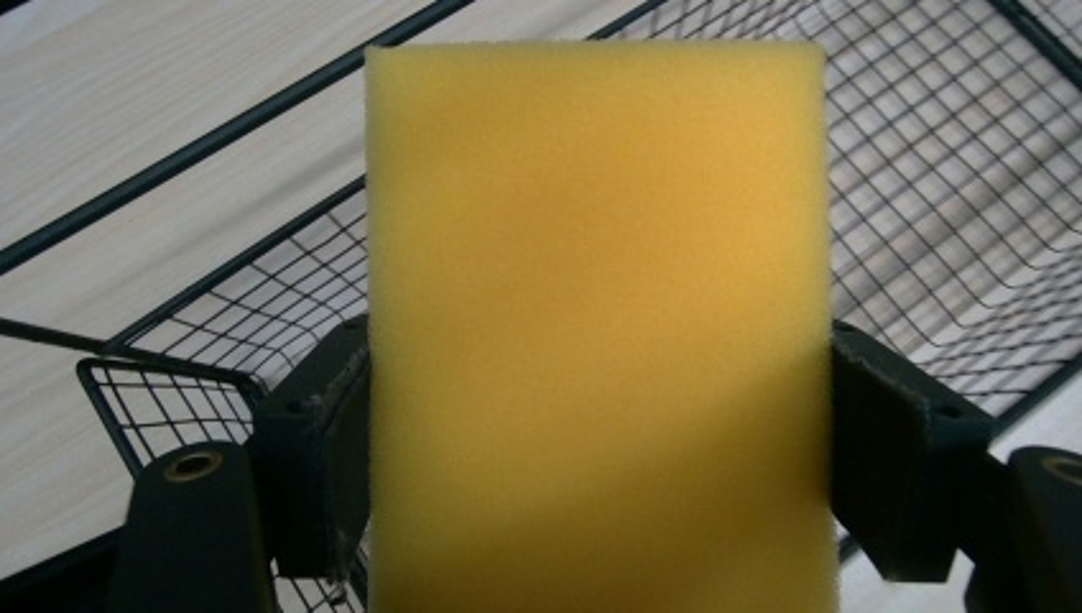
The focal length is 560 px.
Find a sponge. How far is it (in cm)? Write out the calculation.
Location: (593, 333)
Opposite edges: (371, 329), (828, 325)
Span in pixels = √((828 − 371)² + (329 − 325)²) = 457 px
Real span ≈ 6.3 cm
Depth = focal length × real span / span in pixels = 560 × 6.3 / 457 = 7.7 cm
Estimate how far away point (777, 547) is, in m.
0.075
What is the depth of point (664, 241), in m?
0.073
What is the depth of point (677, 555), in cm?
7.4
